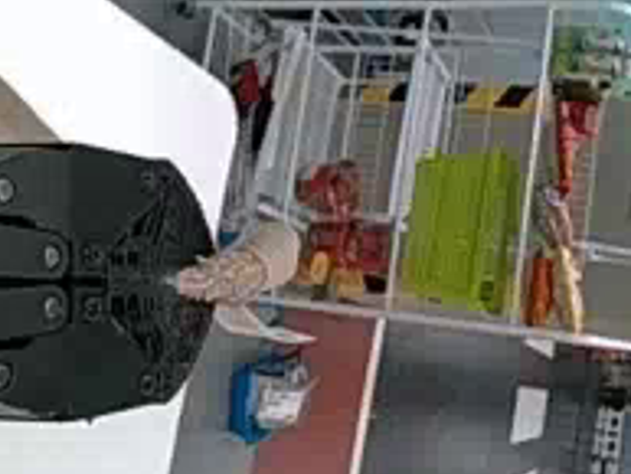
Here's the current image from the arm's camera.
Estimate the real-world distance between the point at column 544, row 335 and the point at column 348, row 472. Looks like 1.96 m.
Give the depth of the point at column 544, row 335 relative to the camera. Roughly 1.32 m from the viewpoint.
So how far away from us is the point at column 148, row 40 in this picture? 0.60 m, roughly.
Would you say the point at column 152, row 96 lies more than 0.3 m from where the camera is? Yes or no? yes
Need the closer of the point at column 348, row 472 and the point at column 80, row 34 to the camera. Closer: the point at column 80, row 34
